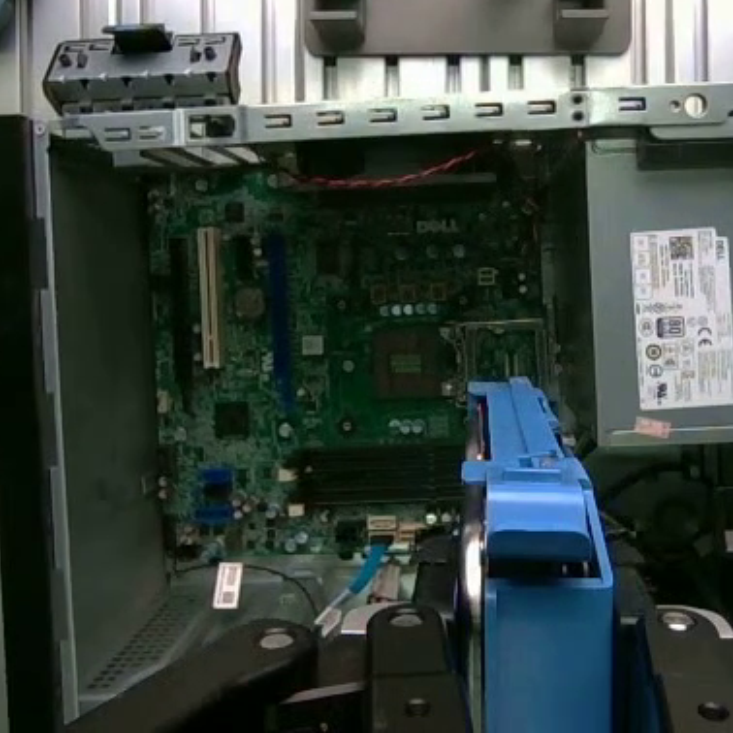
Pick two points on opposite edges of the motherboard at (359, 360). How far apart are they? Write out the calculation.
Physical size ≈ 24.3 cm
Edges: (156, 369), (550, 353)
Size in pixels = sqrt((550 - 156)^2 + (369 - 353)^2) = 394 px
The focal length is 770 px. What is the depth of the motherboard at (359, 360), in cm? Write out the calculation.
Distance = focal length * physical size / size in pixels = 770 * 24.3 / 394 = 47.5 cm
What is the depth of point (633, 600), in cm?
12.4
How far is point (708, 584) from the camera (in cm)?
45.3
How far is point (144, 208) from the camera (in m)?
0.473
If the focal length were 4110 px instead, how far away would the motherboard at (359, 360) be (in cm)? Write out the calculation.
Distance = focal length * physical size / size in pixels = 4110 * 24.3 / 394 = 253.5 cm
